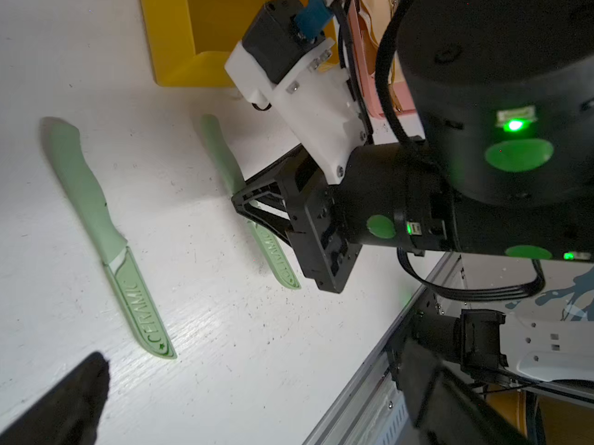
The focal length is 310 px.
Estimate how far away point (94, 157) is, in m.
0.210
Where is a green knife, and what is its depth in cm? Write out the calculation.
Location: (82, 188)
Edge pixels: (52, 118), (155, 355)
Size in the image = sqrt((155 - 52)^2 + (355 - 118)^2) = 258 px
Physical size ≈ 16.5 cm
Depth = focal length * physical size / size in the image = 310 * 16.5 / 258 = 19.8 cm
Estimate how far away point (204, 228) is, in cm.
26.3
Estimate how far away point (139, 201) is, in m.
0.228
